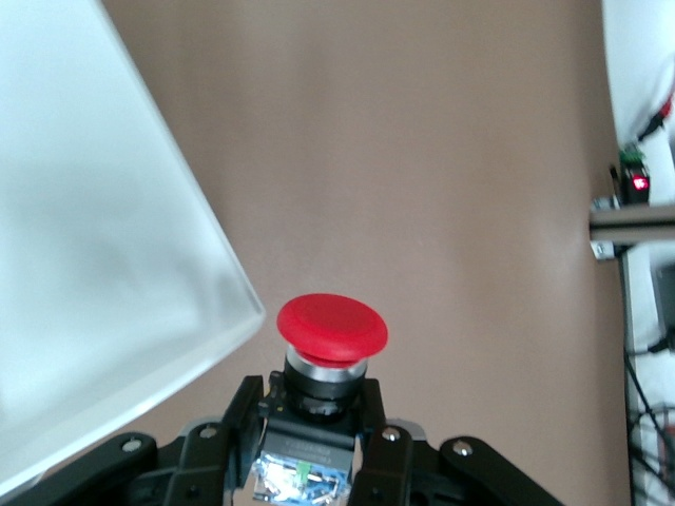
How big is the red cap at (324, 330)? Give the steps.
Physical span ≈ 3.7 cm
Opposite edges: (278, 327), (386, 334)
Span in pixels = √((386 - 278)² + (334 - 327)²) = 108 px
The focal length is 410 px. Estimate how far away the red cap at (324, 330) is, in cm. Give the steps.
Distance = focal length × physical span / span in pixels = 410 × 3.7 / 108 = 14.0 cm
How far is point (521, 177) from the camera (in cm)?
48.1
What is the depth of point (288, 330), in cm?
13.6
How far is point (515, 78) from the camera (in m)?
0.475
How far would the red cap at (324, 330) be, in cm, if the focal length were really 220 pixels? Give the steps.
Distance = focal length × physical span / span in pixels = 220 × 3.7 / 108 = 7.5 cm
